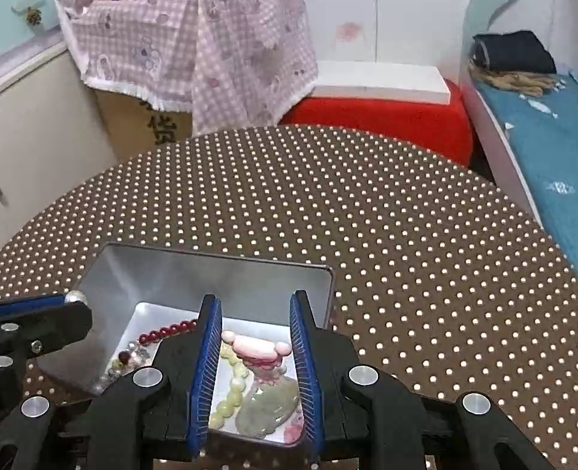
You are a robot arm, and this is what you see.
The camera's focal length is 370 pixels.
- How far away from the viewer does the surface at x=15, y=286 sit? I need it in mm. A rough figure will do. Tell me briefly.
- About 275 mm from the camera.
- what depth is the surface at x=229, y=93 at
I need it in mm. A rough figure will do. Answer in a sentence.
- It's about 851 mm away.
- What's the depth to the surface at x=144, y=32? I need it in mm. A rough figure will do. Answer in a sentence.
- The depth is 778 mm.
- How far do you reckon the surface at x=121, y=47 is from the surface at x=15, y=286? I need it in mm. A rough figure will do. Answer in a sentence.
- It's about 801 mm.
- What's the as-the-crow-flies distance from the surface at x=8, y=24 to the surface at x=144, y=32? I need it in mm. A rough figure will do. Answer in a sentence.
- They're about 420 mm apart.
